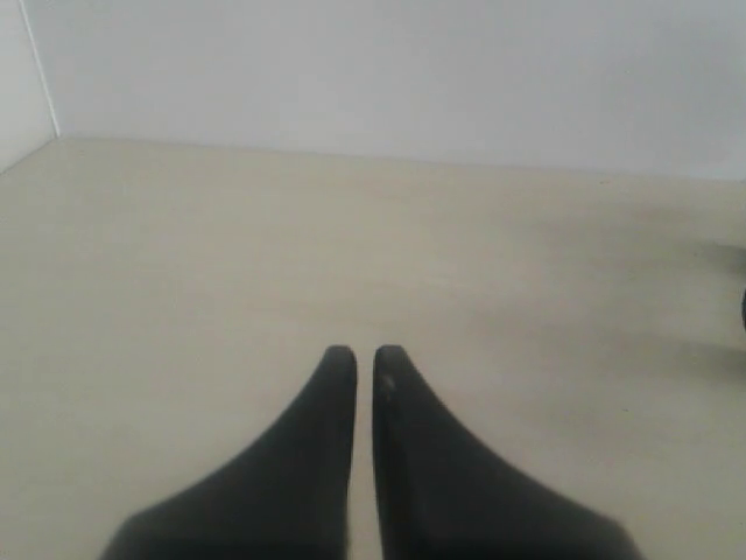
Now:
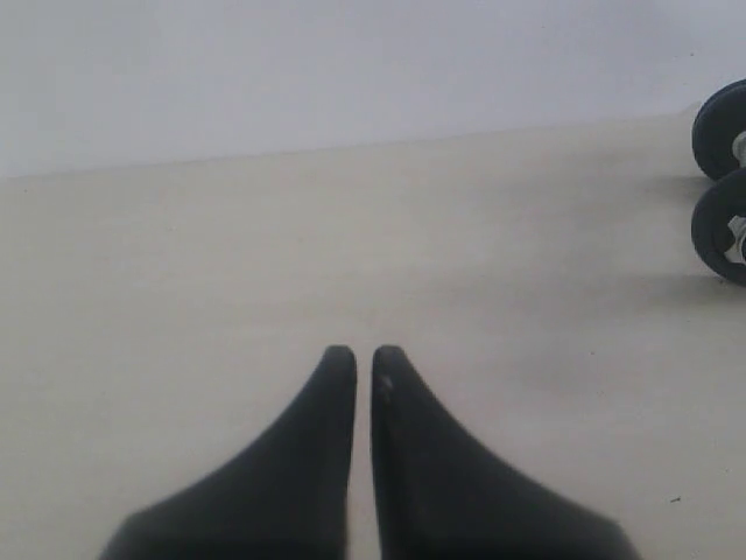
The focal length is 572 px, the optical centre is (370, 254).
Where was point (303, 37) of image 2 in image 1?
[377, 46]
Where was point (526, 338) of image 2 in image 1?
[556, 385]
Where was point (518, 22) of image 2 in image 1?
[592, 65]
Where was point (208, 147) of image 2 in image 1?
[264, 136]
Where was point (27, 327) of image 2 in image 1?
[67, 283]
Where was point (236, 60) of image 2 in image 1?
[307, 57]
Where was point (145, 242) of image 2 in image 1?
[190, 219]
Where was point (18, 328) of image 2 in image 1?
[58, 282]
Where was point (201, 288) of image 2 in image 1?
[239, 275]
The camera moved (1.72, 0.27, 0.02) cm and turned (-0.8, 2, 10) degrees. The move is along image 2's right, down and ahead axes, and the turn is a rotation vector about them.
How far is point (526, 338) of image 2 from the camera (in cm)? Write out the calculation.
Same point in image 1: (556, 385)
Lens distortion: small
Without the rotation = (556, 385) rotated by (0.8, -2, -10) degrees = (553, 343)
Disparity in x = 553 - 526 = 27 px
Pixels from centre = 553 - 370 = 183 px
Depth = (focal length * move right - pixels from centre * move ahead) / disparity = (572 * 1.72 - 183 * 0.02) / 27 = (983.84 - 3.66) / 27 = 980.18 / 27 = 36.3 cm
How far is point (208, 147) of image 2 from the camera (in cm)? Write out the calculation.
Same point in image 1: (264, 136)
Lens distortion: small
Without the rotation = (264, 136) rotated by (0.8, -2, -10) degrees = (223, 149)
Disparity in x = 223 - 208 = 15 px
Pixels from centre = 223 - 370 = -147 px
Depth = (focal length * move right - pixels from centre * move ahead) / disparity = (572 * 1.72 - (-147) * 0.02) / 15 = (983.84 - (-2.94)) / 15 = 986.78 / 15 = 65.8 cm
